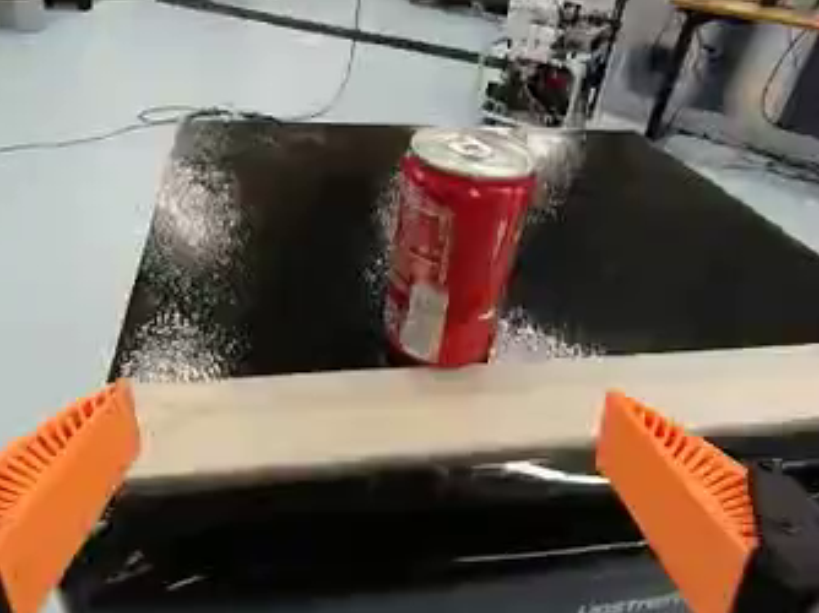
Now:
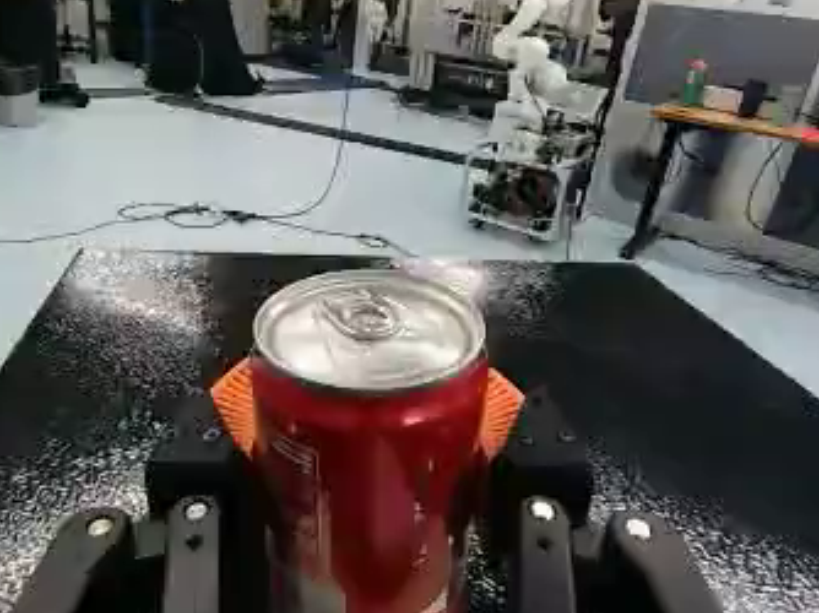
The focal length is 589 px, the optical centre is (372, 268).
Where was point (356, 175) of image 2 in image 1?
[369, 76]
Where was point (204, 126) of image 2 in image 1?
[212, 27]
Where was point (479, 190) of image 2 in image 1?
[492, 88]
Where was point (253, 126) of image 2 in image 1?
[261, 26]
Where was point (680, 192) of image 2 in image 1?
[695, 86]
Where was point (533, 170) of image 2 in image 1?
[547, 66]
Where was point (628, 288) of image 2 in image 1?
[631, 149]
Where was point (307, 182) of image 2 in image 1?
[320, 84]
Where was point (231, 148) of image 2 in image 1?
[242, 49]
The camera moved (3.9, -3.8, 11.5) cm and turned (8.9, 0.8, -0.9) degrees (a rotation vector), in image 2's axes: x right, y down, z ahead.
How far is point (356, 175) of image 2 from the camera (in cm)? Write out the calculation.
In image 1: (369, 76)
Lens distortion: small
Without the rotation = (369, 76) rotated by (-8.9, -0.8, 0.9) degrees = (363, 173)
Shift in x = 363 − 356 = 7 px, too small to triangulate
Depth by eye ≈ 369.7 cm
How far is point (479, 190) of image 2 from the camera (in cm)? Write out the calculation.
In image 1: (492, 88)
Lens distortion: small
Without the rotation = (492, 88) rotated by (-8.9, -0.8, 0.9) degrees = (482, 186)
Shift in y = 186 − 190 = -4 px, too small to triangulate
Depth by eye ≈ 307.6 cm
